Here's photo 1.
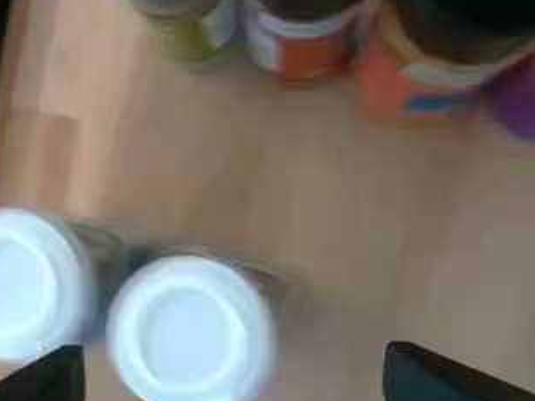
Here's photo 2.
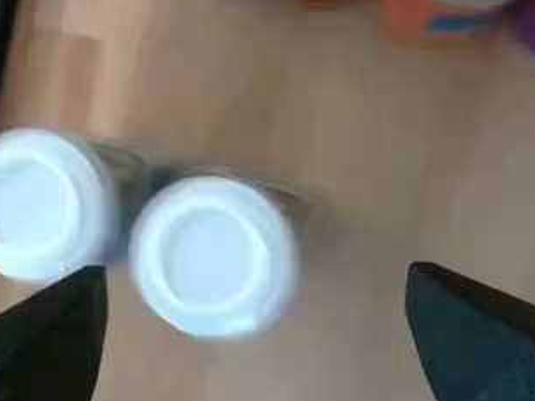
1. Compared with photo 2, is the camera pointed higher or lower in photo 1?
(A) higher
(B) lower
A
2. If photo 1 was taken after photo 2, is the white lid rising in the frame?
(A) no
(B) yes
A
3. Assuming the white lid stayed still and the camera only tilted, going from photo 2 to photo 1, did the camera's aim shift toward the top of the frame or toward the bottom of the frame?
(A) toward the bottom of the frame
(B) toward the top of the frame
B
